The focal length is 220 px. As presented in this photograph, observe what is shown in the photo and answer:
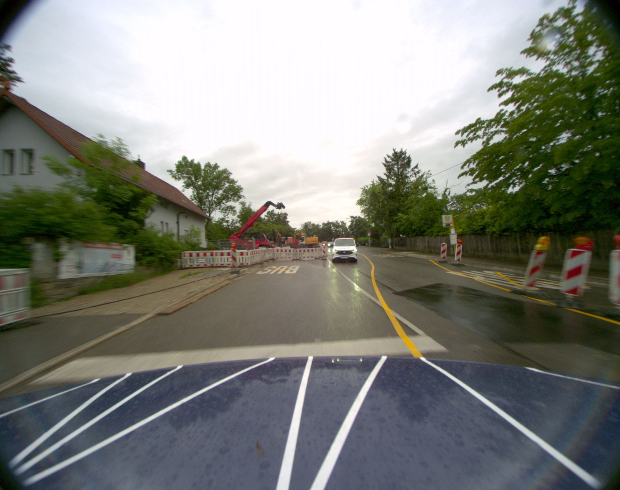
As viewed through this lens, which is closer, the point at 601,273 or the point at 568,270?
the point at 568,270

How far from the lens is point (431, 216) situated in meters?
20.6

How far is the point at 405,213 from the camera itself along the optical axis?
2702 centimetres

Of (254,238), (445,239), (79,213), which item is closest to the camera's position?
(79,213)

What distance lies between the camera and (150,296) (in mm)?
7141

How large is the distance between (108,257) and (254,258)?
7.96m

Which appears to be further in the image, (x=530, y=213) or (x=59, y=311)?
(x=530, y=213)

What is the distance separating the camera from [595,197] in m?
8.72

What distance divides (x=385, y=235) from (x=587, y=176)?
3113 cm

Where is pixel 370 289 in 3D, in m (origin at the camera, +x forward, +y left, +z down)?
(8.17, -2.22, 1.57)

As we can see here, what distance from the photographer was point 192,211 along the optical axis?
18.8 meters

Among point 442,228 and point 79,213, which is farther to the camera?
point 442,228

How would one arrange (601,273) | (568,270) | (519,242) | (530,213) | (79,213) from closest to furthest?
(568,270)
(79,213)
(601,273)
(530,213)
(519,242)

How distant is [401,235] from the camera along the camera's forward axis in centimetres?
3083

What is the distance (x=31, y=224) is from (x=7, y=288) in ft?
8.98

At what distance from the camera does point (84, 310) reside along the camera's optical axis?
223 inches

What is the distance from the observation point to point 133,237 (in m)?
9.70

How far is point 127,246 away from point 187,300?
4858 millimetres

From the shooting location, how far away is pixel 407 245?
27132mm

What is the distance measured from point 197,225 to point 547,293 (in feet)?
77.7

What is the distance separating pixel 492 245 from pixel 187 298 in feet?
56.8

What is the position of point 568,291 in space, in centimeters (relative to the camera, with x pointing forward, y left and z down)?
(494, -582, 100)

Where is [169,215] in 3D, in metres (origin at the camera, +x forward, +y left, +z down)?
(16.65, 10.81, -2.43)
